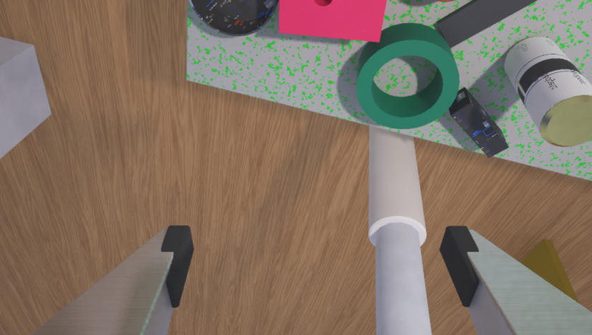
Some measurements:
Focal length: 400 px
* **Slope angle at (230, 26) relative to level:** 87 deg
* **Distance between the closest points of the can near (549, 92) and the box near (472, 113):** 4.3 cm
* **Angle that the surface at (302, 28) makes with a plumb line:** 90 deg
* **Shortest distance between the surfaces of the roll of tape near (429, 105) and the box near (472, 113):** 1.3 cm
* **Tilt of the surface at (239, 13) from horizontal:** 0 deg
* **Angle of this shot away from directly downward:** 41 deg
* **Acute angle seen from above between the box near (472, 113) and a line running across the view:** 44 deg
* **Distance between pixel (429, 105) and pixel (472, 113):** 5.0 cm
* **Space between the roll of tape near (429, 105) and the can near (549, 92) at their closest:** 5.4 cm
